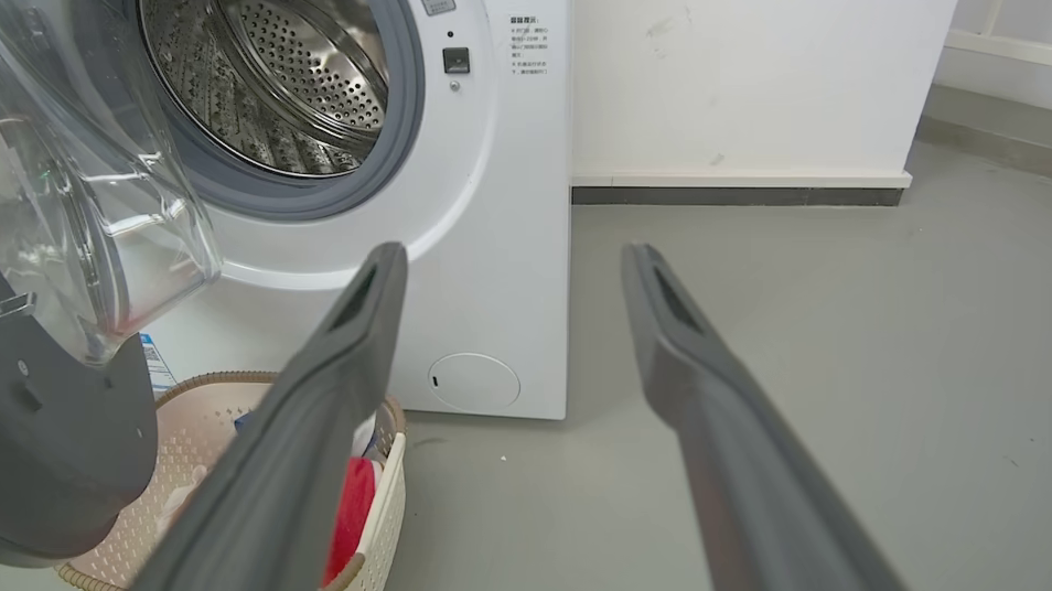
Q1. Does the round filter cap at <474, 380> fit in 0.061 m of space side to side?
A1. No.

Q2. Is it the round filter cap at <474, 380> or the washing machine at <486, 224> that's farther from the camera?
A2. It would be the round filter cap.

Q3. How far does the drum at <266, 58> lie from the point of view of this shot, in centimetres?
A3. About 88 cm.

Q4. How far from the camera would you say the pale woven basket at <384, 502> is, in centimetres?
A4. 48 cm or so.

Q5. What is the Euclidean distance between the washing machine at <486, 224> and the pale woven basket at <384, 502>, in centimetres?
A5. I get 27 cm.

